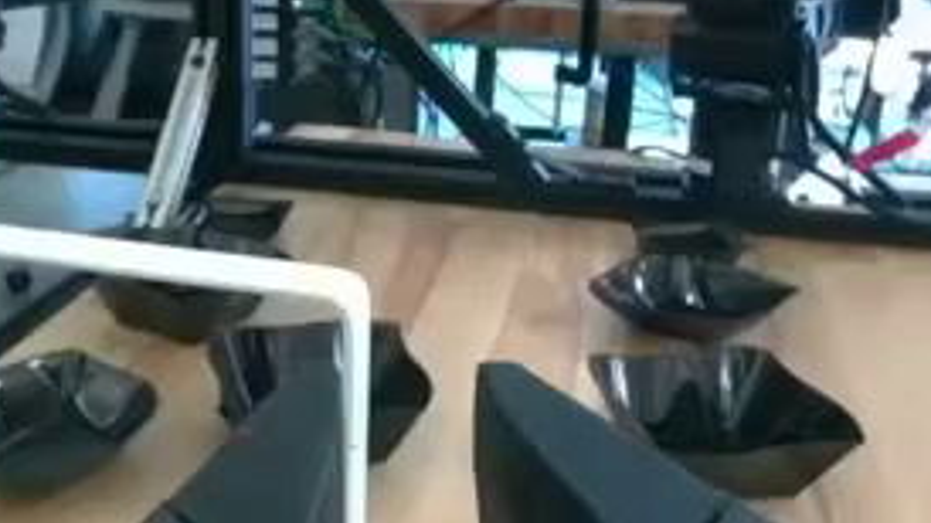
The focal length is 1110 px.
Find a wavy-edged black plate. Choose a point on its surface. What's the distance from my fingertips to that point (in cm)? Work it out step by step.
Where the fingertips would meet: at (437, 421), depth ≈ 10.9 cm
Wavy-edged black plate: at (715, 399), depth ≈ 46.2 cm
Forward = object depth − fingertip depth = 46.2 − 10.9 = 35.3 cm
Right of the fingertips ≈ 15.0 cm
Down from the fingertips ≈ 5.1 cm
Total distance = √(forward² + right² + down²) = √(35.3² + 15.0² + 5.1²) = 38.7 cm
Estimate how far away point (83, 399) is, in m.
0.452
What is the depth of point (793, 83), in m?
0.700
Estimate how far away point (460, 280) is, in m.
0.656
